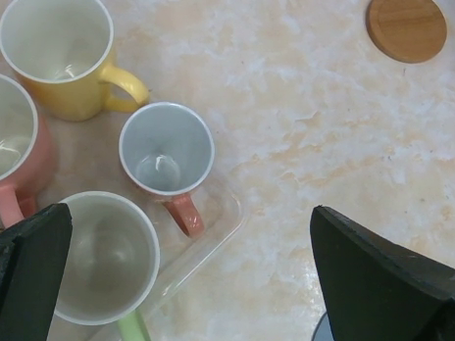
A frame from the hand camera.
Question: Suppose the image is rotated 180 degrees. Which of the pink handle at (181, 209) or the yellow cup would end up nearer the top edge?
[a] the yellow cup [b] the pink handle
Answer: b

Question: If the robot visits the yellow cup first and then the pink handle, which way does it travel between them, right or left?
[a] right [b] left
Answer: a

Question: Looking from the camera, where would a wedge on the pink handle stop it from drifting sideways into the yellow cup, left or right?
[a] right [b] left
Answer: b

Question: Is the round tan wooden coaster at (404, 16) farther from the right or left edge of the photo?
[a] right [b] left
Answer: b

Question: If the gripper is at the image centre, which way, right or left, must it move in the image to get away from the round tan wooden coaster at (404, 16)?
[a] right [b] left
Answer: b

